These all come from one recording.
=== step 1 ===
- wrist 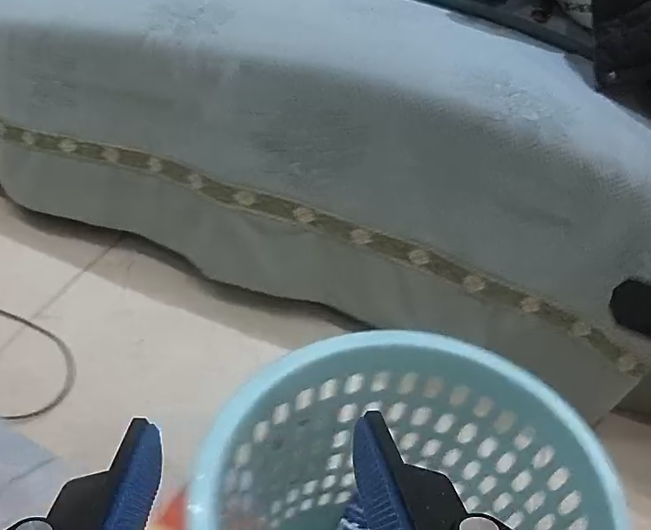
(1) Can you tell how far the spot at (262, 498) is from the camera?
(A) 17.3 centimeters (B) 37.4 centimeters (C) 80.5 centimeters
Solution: B
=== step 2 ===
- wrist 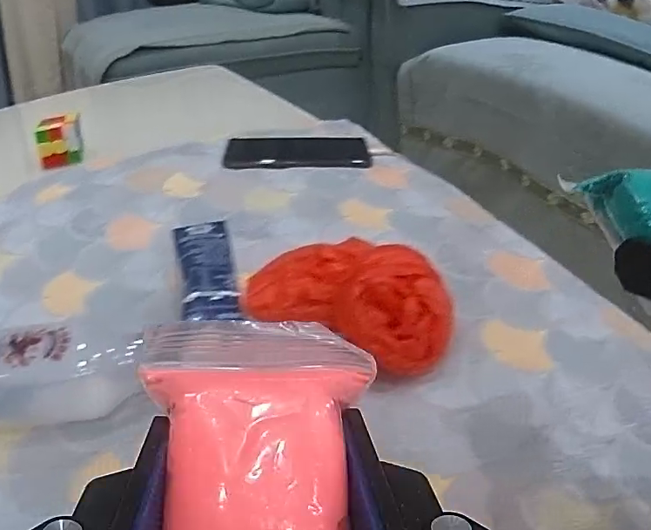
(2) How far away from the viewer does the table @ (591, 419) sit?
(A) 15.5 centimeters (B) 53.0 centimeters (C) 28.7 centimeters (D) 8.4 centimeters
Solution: C
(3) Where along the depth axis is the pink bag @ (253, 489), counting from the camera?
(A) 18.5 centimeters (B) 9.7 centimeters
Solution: B
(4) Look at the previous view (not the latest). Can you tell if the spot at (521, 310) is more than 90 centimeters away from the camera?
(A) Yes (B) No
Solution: B
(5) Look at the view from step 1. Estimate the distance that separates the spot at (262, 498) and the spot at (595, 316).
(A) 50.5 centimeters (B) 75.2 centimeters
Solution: A
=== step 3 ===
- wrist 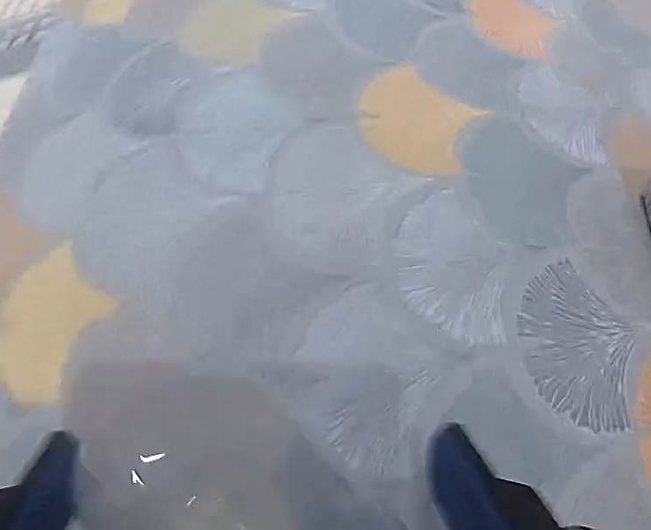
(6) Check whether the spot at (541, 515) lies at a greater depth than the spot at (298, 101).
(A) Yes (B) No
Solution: B
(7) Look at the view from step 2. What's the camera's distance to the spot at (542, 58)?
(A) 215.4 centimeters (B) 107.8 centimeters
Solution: B
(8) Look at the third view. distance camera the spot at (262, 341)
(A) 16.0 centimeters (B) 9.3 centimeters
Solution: A
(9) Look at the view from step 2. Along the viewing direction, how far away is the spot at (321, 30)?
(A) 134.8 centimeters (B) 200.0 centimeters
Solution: A
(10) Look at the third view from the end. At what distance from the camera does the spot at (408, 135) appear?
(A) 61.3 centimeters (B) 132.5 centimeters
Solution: A
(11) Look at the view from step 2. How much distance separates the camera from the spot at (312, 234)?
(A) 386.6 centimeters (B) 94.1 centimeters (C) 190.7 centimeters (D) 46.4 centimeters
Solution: D
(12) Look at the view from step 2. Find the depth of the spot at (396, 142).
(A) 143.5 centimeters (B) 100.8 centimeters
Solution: A
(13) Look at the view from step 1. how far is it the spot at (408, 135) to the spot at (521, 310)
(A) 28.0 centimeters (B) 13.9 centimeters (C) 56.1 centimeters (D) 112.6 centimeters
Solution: A
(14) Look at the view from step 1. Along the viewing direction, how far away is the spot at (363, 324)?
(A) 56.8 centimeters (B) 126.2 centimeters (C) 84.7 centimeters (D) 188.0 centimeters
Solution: C
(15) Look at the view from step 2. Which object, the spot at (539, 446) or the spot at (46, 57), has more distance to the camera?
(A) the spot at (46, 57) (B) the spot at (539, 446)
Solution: A
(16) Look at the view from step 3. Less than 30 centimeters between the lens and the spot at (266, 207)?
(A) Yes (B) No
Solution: A
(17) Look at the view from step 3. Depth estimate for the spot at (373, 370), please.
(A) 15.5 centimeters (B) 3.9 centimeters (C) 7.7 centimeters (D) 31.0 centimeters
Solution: A
